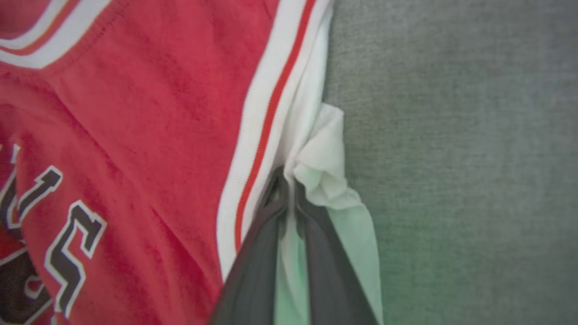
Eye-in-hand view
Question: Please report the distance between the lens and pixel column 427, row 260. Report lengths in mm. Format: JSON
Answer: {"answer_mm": 91}

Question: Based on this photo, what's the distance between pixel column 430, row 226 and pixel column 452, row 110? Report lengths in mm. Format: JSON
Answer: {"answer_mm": 47}

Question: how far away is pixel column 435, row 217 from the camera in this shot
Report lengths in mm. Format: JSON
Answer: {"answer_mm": 89}

